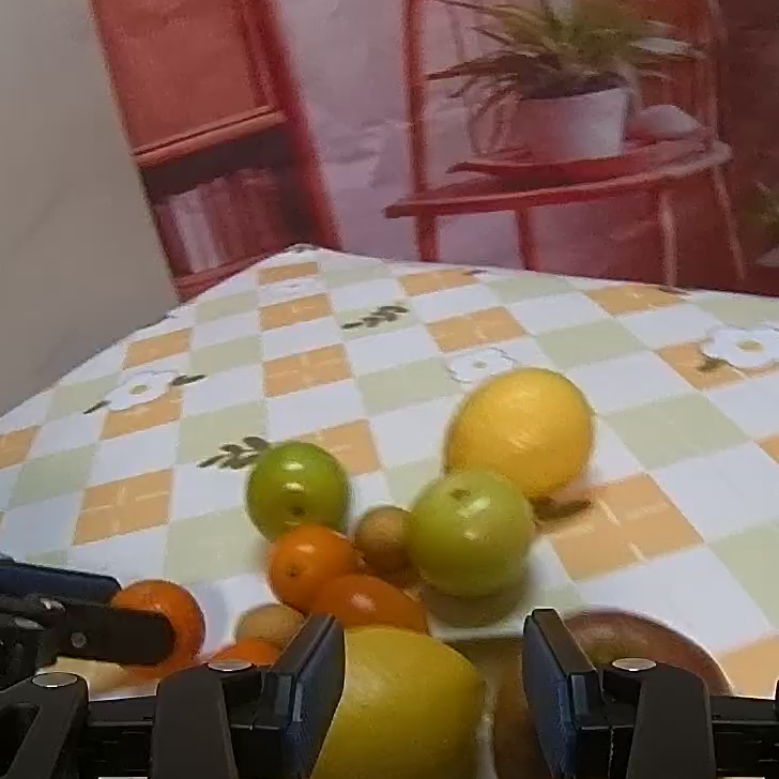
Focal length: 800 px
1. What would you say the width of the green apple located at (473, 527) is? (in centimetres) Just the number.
4.4
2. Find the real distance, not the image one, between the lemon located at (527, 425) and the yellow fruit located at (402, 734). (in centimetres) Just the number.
15.2
